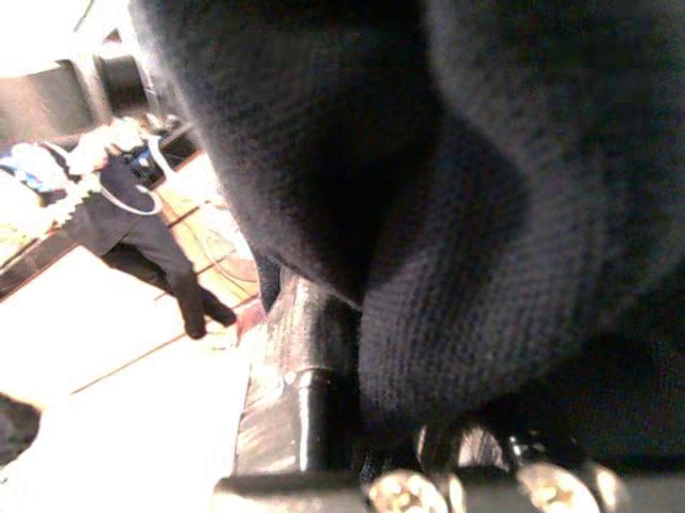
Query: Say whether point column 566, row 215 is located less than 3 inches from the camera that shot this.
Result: Yes
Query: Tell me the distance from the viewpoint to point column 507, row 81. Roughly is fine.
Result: 2 inches
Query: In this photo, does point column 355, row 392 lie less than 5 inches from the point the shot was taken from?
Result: Yes
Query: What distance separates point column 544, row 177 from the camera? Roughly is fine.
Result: 2 inches
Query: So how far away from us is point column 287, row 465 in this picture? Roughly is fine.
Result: 3 inches
